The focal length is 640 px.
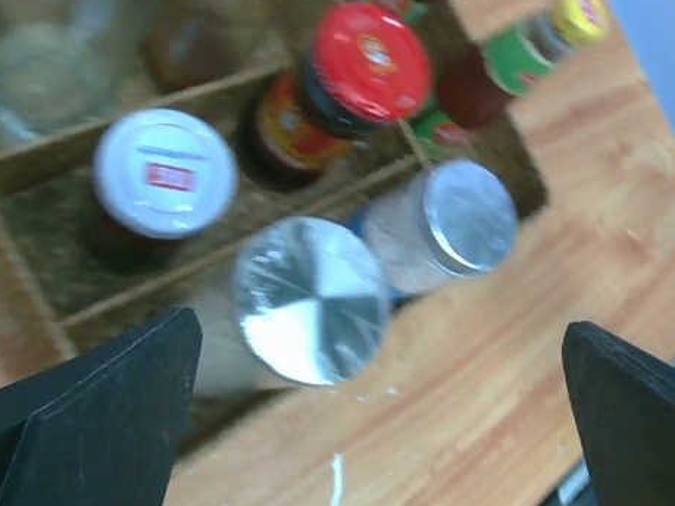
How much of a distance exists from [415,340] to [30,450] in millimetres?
392

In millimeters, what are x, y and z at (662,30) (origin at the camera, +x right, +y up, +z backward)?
(385, 264, -721)

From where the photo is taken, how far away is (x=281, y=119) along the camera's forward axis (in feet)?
1.196

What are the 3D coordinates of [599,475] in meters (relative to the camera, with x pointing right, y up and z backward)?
(0.051, -0.043, -0.119)

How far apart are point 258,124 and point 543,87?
0.334 m

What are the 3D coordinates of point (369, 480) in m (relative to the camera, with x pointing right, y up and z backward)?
(0.022, -0.149, -0.418)

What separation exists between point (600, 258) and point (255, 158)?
0.353m

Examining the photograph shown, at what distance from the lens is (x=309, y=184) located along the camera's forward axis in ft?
1.399

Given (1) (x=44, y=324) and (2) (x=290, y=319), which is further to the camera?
(1) (x=44, y=324)

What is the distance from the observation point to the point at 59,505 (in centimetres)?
9.0

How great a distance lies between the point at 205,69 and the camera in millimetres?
389

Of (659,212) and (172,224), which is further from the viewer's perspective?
(659,212)

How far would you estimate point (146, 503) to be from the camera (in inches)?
4.81

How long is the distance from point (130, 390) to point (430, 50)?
44.6 cm

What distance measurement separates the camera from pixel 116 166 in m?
0.290

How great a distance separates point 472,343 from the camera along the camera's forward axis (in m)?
0.485

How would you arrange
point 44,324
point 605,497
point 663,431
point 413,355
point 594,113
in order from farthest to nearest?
point 594,113 → point 413,355 → point 44,324 → point 605,497 → point 663,431

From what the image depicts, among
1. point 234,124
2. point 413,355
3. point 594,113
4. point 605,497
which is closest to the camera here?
point 605,497

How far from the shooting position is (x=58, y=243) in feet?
1.192

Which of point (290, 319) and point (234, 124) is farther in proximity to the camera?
point (234, 124)

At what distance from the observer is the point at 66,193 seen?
1.219 ft

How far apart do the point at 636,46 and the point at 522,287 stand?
0.420 metres

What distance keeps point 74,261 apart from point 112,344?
26.6 centimetres
